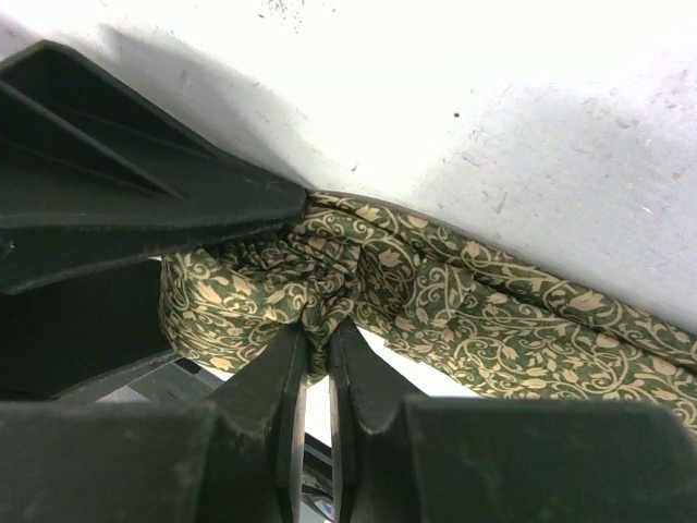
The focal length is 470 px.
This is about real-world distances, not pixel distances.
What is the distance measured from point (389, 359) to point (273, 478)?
0.130 metres

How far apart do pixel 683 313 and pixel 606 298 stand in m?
0.017

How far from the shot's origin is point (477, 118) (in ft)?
0.338

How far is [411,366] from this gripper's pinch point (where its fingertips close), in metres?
0.055

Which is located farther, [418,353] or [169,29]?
[418,353]

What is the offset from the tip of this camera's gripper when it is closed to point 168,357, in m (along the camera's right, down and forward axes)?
(-0.049, 0.013, 0.001)

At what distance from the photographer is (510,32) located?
8.8 centimetres

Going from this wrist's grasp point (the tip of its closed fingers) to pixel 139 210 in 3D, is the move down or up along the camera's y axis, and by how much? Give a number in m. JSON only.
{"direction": "up", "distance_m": 0.030}

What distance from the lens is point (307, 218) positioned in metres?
0.137

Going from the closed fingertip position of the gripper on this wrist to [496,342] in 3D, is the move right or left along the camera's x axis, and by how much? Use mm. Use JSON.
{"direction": "right", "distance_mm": 52}

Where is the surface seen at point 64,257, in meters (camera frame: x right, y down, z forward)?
(-0.061, -0.001, 0.099)

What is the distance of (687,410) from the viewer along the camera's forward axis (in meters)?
0.123

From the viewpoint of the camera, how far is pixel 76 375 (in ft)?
0.441

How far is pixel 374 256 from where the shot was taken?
0.137 meters

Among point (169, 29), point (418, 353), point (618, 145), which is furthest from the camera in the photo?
point (418, 353)

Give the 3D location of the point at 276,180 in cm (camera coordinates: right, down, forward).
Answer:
(-2.1, -2.4, 13.7)

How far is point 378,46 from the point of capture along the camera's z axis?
101mm

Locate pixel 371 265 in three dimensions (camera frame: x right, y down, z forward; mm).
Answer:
(7, 1, 139)

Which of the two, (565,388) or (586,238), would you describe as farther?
(565,388)

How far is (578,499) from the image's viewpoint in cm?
3.0

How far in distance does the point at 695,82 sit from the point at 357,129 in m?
0.067

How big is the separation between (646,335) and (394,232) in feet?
0.224

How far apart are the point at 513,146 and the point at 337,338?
0.198 ft

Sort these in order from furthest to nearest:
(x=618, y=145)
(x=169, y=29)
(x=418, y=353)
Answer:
(x=418, y=353)
(x=169, y=29)
(x=618, y=145)

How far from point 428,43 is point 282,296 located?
0.230 ft

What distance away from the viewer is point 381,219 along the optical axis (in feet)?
0.434
